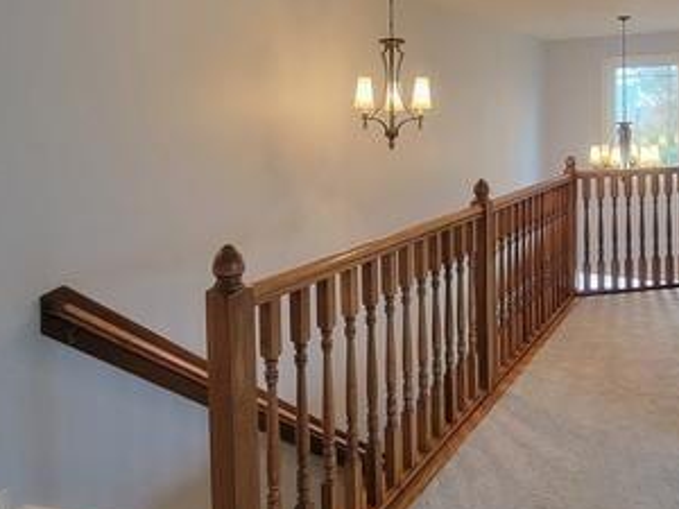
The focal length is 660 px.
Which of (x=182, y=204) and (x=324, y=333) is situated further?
(x=182, y=204)

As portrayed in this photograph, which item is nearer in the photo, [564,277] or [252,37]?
[252,37]

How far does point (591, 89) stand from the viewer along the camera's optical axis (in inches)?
279

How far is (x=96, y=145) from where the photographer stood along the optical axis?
260 cm

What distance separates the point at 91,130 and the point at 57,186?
0.26m

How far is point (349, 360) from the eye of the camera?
2003mm

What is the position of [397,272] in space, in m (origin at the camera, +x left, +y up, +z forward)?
(-0.21, -0.05, 2.34)

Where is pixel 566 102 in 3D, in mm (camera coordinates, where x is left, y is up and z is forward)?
(-2640, 1755, 7272)

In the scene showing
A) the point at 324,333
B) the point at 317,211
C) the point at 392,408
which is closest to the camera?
the point at 324,333

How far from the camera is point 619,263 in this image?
528 cm

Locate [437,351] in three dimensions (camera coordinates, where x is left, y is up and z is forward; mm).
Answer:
(-401, -369, 2705)

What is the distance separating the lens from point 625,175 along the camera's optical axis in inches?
189

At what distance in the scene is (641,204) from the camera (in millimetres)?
5020

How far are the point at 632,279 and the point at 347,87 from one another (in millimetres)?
2789

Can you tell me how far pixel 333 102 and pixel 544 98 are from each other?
4.25 metres

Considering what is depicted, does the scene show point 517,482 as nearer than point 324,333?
No

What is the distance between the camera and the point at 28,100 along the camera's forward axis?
7.69 ft

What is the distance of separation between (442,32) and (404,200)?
4.72 feet

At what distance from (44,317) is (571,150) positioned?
250 inches

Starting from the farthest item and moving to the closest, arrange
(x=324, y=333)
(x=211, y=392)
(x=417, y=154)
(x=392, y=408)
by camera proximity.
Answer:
1. (x=417, y=154)
2. (x=392, y=408)
3. (x=324, y=333)
4. (x=211, y=392)

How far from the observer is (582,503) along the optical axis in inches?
92.0

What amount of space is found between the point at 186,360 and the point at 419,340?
3.00ft

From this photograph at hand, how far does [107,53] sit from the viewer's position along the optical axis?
8.49 ft
